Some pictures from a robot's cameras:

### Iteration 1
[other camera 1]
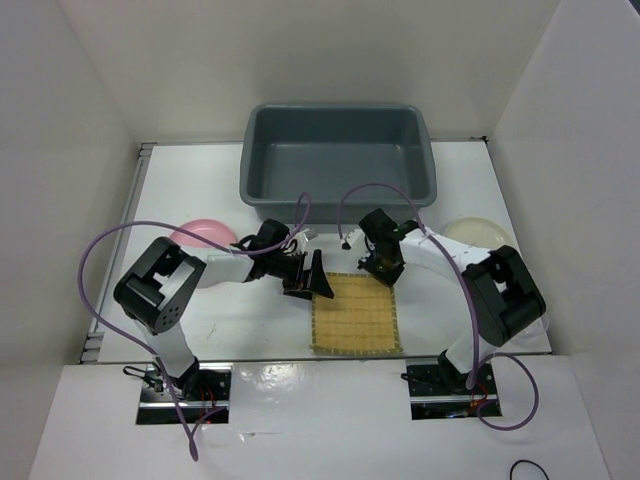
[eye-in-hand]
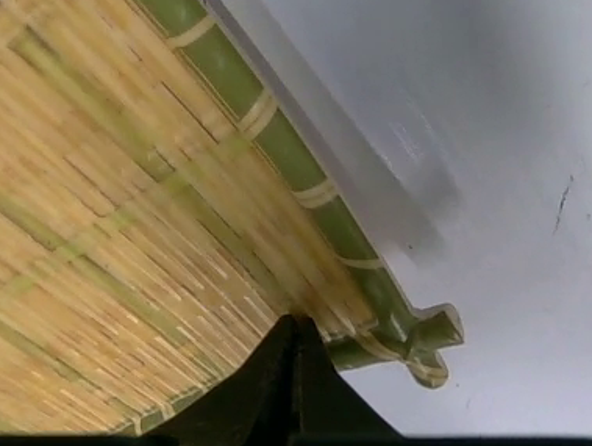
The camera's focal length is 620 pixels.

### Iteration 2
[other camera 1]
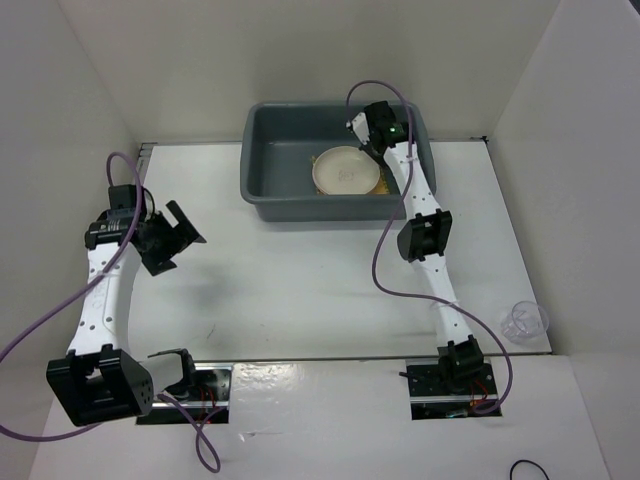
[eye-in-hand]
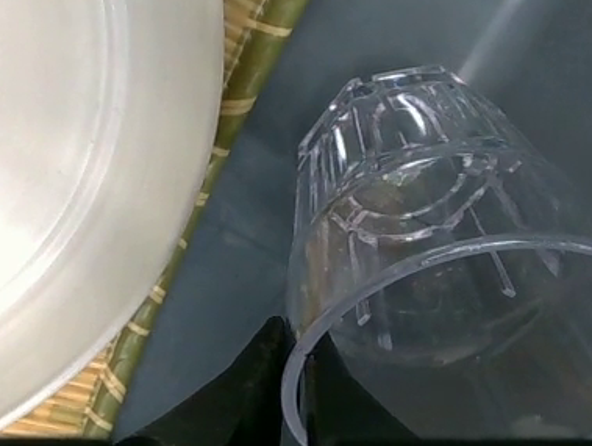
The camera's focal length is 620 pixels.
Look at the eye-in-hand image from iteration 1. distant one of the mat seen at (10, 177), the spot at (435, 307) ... The spot at (435, 307)
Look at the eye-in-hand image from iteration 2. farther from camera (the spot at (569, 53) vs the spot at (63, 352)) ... The spot at (569, 53)
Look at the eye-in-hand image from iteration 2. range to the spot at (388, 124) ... 18.3 centimeters
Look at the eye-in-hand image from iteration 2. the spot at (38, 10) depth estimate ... 13.6 centimeters
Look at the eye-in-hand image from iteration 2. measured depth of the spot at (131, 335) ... 19.4 centimeters
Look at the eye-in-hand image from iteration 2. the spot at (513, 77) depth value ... 21.4 centimeters
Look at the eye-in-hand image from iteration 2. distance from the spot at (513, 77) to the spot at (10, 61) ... 15.9 centimeters
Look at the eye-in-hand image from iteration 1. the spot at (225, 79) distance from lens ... 12.1 centimeters
